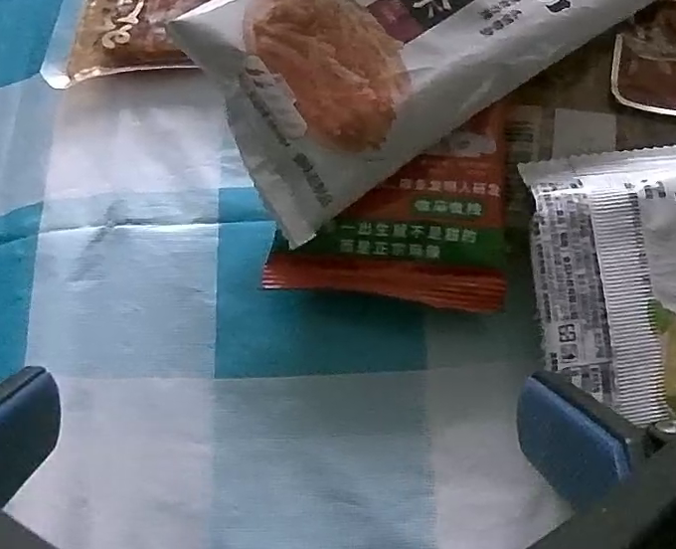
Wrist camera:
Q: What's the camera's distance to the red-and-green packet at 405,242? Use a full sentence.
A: Seen from the camera, the red-and-green packet at 405,242 lies at a depth of 18.7 centimetres.
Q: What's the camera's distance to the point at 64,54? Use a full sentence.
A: Seen from the camera, the point at 64,54 lies at a depth of 23.1 centimetres.
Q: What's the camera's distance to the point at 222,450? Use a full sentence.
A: Seen from the camera, the point at 222,450 lies at a depth of 18.3 centimetres.
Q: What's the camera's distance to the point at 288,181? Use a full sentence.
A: Seen from the camera, the point at 288,181 lies at a depth of 18.0 centimetres.
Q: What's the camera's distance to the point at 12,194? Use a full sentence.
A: Seen from the camera, the point at 12,194 lies at a depth of 21.7 centimetres.
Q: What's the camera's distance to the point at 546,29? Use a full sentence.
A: Seen from the camera, the point at 546,29 lies at a depth of 18.3 centimetres.
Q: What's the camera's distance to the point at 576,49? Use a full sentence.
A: In this image, the depth of the point at 576,49 is roughly 19.1 centimetres.
